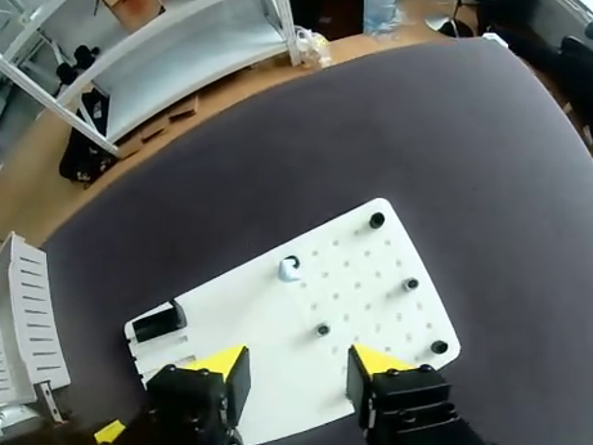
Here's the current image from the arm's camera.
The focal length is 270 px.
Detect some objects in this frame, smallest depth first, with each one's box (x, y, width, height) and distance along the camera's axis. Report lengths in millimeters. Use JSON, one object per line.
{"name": "white metal shelf", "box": [107, 18, 180, 123], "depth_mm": 1109}
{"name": "cardboard box", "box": [166, 94, 32, 27], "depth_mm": 1183}
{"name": "cardboard box", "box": [140, 113, 30, 30], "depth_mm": 1194}
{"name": "cardboard box", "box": [118, 132, 25, 27], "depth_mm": 1201}

